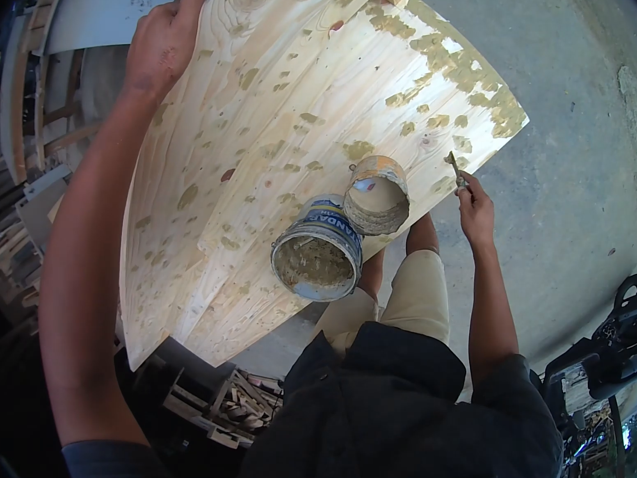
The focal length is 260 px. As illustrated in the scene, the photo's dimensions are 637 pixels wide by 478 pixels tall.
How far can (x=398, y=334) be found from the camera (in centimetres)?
44.2

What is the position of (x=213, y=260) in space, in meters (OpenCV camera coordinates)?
(-0.370, 0.075, 0.845)

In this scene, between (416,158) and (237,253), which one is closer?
(416,158)

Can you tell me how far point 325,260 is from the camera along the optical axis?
65.7cm

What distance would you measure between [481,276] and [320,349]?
32.7 centimetres

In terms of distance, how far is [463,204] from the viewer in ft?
1.263

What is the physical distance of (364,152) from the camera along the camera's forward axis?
0.529 meters

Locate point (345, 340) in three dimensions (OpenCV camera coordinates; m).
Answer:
(0.053, 0.201, 0.477)

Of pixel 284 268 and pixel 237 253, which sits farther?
pixel 237 253

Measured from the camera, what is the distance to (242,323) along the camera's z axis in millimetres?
1026

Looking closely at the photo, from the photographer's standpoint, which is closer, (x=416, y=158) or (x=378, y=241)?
(x=416, y=158)

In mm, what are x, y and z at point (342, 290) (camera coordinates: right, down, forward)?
(52, 109, 534)

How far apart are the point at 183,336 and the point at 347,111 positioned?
1.475 metres

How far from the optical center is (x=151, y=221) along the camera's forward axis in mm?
348

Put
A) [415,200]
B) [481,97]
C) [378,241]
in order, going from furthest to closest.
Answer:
1. [378,241]
2. [415,200]
3. [481,97]

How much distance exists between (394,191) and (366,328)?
0.984 feet

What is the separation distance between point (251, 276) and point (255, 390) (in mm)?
2331

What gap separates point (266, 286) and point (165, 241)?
1.453 feet

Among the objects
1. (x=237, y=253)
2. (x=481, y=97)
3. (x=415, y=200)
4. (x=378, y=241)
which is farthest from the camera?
(x=237, y=253)

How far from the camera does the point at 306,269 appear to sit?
2.017 feet

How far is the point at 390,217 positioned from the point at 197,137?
1.316ft

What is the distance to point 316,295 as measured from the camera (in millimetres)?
556

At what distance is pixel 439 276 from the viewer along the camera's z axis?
21.95 inches
